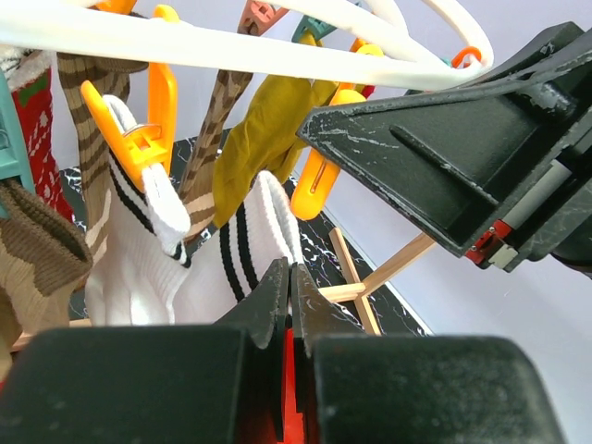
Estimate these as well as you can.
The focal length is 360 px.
In terms of distance to the camera, between pixel (451, 271) and pixel (550, 186) the larger belongs to pixel (451, 271).
The range from the camera to pixel (496, 172) is 136 mm.
Measured point to point, pixel (523, 253) and pixel (62, 29) are 163 mm apart.
In this image, the depth of pixel (212, 62) is roughly 116 mm.
